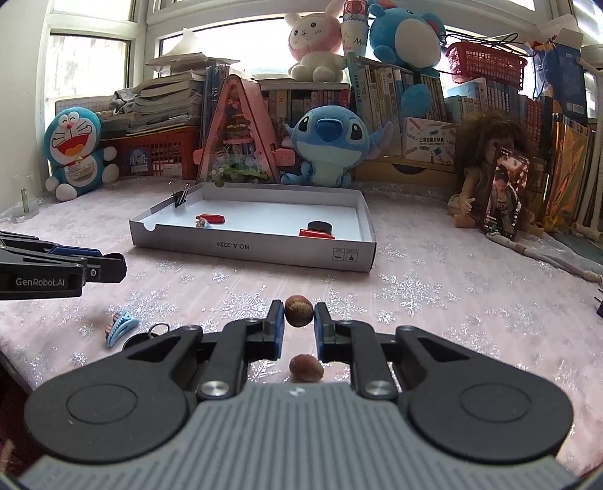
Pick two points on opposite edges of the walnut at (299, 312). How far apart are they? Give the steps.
True size ~ 1.5 cm
Opposite edges: (299, 295), (299, 327)
Size in pixels = 327 - 295 = 32 px
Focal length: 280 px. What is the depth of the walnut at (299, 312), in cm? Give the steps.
Depth = focal length * true size / size in pixels = 280 * 1.5 / 32 = 13.1 cm
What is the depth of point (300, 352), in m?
0.20
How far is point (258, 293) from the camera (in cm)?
25.8
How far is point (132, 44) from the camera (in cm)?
70.6
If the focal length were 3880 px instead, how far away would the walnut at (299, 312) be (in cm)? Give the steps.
Depth = focal length * true size / size in pixels = 3880 * 1.5 / 32 = 181.9 cm
